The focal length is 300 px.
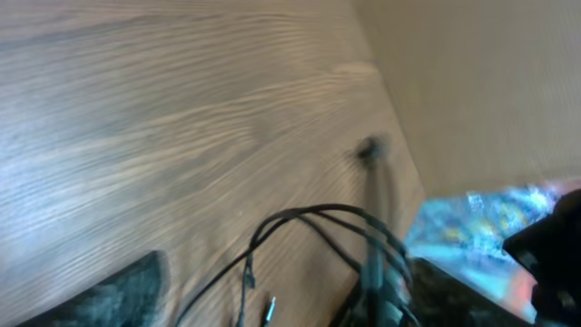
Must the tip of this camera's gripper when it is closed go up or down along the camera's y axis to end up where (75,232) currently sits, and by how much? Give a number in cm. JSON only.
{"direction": "down", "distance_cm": 2.4}

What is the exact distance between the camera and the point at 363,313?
473 millimetres

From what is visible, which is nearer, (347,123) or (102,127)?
(102,127)

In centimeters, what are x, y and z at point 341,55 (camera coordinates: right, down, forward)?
(11.5, -24.7, 67.1)

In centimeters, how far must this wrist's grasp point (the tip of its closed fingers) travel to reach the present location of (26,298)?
24.2

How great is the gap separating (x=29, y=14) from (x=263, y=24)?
12.44 inches

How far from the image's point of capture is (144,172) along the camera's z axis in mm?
301

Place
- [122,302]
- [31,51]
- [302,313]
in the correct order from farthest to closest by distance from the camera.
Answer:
[302,313] → [31,51] → [122,302]

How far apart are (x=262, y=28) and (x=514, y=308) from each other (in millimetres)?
1015

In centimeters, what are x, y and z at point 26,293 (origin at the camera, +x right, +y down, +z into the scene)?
(-19.8, 9.7, 21.9)

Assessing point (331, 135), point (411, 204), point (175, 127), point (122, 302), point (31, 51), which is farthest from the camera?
point (411, 204)

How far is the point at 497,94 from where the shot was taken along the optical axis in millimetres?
683

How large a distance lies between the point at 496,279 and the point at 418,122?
0.516 meters

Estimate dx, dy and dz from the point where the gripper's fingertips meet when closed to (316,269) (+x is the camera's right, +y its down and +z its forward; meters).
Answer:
(0.040, 0.129, 0.360)

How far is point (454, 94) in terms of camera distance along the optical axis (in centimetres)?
73.7

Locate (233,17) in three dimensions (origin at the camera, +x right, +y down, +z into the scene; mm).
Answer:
(-87, -222, 446)

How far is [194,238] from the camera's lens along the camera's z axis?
0.325 m

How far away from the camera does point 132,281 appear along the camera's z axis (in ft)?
0.241

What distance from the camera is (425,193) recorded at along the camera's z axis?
872 millimetres

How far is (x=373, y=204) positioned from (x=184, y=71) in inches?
17.92

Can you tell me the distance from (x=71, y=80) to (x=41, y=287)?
179 mm

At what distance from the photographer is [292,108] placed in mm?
501

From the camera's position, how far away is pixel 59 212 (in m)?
0.243

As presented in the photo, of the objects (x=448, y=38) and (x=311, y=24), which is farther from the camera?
(x=448, y=38)

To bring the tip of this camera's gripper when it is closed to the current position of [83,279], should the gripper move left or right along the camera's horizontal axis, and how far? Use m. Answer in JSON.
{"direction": "left", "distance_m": 0.173}

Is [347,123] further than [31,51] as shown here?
Yes

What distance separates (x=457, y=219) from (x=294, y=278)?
0.652 meters
